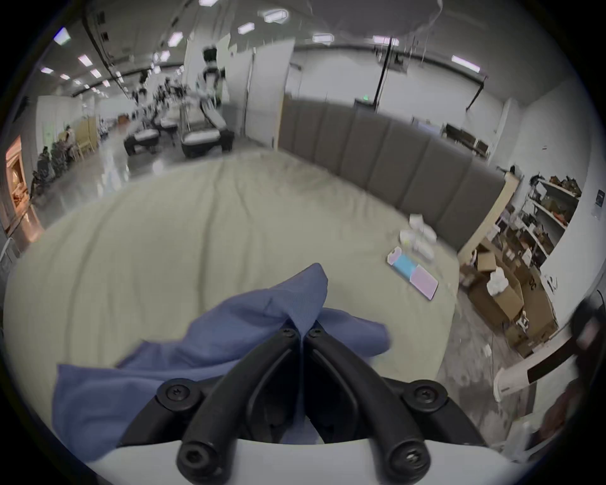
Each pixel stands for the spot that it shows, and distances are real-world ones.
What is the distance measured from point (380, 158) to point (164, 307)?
2.608ft

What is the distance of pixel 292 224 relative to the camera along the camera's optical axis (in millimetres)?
466

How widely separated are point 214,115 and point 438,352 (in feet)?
9.251

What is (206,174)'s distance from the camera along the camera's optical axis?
623 millimetres

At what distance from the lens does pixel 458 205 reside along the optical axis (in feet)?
1.539

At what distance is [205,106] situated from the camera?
1.602m

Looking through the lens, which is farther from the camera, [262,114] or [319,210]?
[262,114]

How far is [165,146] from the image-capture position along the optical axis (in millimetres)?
2340

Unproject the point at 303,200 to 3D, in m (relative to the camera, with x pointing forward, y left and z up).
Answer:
(0.569, -0.001, 0.138)

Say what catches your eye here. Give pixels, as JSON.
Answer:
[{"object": "blue shirt", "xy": [229, 332]}]

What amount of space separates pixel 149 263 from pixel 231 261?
189 mm

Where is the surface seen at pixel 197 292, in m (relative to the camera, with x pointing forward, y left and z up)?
(0.273, 0.187, -0.086)

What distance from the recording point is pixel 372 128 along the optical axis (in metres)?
0.578

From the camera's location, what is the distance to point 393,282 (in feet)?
1.233

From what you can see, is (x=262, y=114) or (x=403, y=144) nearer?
(x=403, y=144)

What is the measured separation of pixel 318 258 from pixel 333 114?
673 mm

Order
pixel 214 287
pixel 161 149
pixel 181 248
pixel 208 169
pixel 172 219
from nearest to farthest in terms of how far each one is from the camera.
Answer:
pixel 214 287 < pixel 181 248 < pixel 172 219 < pixel 208 169 < pixel 161 149

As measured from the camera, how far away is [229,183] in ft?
1.906
